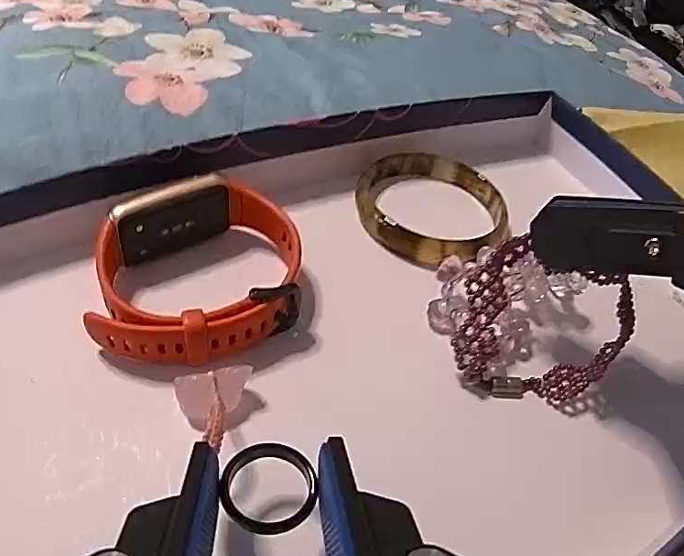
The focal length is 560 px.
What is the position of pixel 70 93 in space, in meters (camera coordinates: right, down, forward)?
(-0.192, -0.138, 0.362)

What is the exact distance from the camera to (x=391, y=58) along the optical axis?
513 mm

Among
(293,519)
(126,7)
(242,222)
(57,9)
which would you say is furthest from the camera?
(126,7)

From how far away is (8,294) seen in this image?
0.17 m

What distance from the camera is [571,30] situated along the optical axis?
730mm

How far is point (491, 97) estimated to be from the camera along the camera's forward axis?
9.84 inches

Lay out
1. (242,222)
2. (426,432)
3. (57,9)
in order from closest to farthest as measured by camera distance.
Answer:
(426,432), (242,222), (57,9)

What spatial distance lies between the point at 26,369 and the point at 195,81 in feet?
1.03

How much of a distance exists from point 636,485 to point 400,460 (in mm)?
79

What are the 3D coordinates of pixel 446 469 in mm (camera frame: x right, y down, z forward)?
(30, 52, 149)

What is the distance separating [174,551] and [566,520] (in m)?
0.11

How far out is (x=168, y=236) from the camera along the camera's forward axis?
0.18 m

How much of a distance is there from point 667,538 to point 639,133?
0.24 meters

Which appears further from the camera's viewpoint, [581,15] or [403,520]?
[581,15]

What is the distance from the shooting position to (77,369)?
0.15m

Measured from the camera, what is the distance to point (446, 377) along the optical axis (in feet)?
0.56

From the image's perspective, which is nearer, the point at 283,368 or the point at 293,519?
the point at 293,519

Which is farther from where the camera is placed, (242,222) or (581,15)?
(581,15)

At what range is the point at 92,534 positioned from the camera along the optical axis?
12.2 centimetres

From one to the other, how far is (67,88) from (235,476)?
344 millimetres

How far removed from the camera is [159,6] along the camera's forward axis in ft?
1.89

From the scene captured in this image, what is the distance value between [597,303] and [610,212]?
2.76 inches

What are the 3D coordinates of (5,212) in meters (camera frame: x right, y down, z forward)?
(-0.113, -0.024, 0.167)
